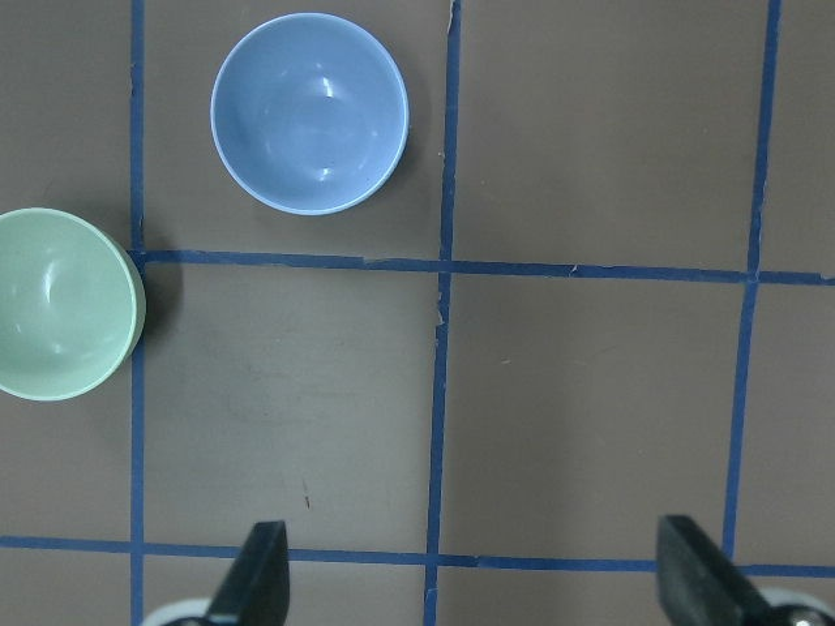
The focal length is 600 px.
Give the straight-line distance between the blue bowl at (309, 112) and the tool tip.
Looks like 37.5 cm.

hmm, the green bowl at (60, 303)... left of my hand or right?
For the green bowl at (60, 303), it's left.

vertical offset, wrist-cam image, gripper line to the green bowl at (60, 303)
About 3.2 cm up.

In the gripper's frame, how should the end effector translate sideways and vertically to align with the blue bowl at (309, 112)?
Go 9.9 cm left and 17.6 cm up.

